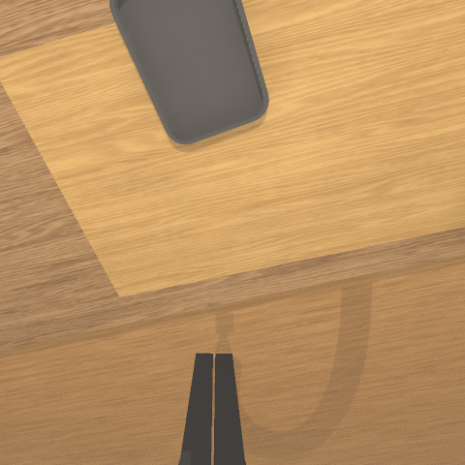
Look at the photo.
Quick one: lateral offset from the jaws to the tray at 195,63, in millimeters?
21 millimeters to the left
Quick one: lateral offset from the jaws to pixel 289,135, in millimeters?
70 millimeters to the right
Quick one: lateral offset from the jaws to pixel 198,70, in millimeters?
19 millimeters to the left
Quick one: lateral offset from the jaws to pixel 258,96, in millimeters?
37 millimeters to the right
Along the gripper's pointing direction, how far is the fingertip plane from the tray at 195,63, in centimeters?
30 centimeters
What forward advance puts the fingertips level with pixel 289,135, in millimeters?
304 millimeters
